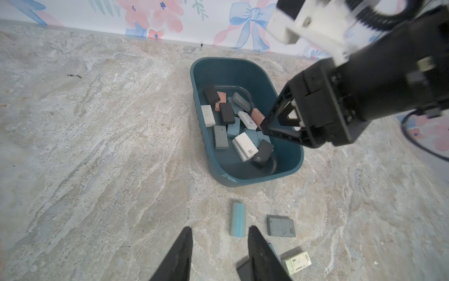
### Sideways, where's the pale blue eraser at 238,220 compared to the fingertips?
Right 2.5 cm.

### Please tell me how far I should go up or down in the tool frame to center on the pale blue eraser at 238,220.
Down 11.8 cm.

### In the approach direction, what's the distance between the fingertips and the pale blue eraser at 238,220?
Approximately 10.1 cm.

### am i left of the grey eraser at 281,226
Yes.

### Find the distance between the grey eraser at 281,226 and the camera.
Approximately 25.4 cm.

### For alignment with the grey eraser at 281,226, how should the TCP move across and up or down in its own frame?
Right 9.7 cm, then down 14.0 cm.

